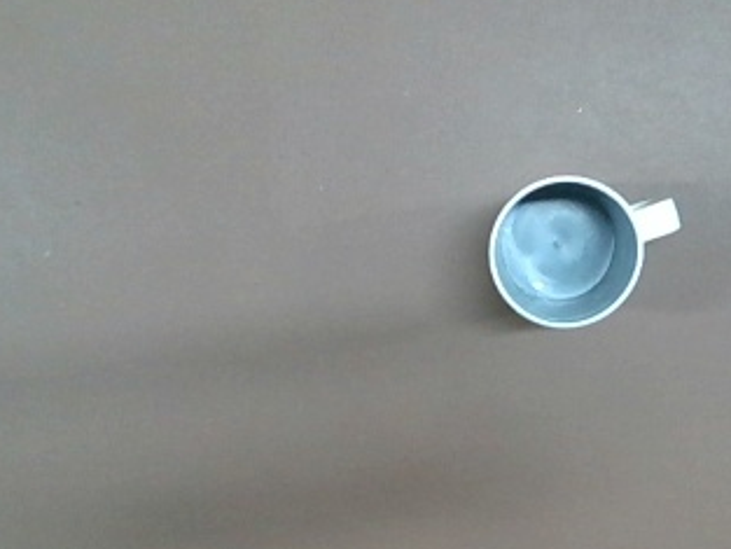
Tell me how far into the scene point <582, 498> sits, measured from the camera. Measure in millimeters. Estimated at 588 millimeters.
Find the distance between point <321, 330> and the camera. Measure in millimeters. It's roughly 609 millimeters from the lens.
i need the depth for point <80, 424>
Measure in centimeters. Depth: 64 centimeters.
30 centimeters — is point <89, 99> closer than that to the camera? Nope.
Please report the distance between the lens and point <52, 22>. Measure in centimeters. About 62 centimeters.
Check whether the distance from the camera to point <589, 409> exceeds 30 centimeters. Yep.
